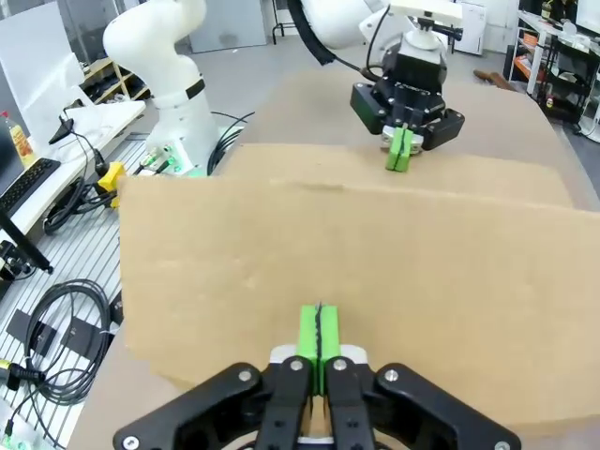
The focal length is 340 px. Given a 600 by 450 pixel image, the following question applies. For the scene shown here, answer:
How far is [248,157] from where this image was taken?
0.339 m

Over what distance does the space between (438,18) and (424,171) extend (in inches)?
6.72

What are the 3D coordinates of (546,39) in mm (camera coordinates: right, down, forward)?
(1807, -1431, 1676)

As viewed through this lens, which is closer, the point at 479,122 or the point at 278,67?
the point at 479,122

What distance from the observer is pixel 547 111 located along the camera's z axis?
6.366ft

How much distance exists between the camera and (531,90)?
2.068 metres

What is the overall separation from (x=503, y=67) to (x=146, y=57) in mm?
3150

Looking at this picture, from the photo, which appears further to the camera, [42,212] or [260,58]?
[260,58]

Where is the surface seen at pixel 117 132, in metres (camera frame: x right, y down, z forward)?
(-0.526, -0.293, 0.837)

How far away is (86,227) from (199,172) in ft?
0.980

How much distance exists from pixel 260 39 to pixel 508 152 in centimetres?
364.6

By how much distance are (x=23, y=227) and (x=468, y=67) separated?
346.0cm

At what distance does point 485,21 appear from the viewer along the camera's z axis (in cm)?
254.5

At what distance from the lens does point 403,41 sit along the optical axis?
320 mm

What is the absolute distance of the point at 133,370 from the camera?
11.75 inches

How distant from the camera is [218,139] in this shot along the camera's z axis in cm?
73.7

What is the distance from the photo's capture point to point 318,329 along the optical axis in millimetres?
130

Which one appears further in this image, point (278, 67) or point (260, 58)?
point (260, 58)

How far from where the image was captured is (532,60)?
208.6cm

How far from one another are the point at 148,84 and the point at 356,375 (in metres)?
0.665

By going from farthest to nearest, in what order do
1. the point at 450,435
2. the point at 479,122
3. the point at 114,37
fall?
1. the point at 479,122
2. the point at 114,37
3. the point at 450,435

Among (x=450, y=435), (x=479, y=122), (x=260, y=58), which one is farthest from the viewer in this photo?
(x=260, y=58)

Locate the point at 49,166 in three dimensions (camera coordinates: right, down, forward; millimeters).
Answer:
(-696, -188, 732)
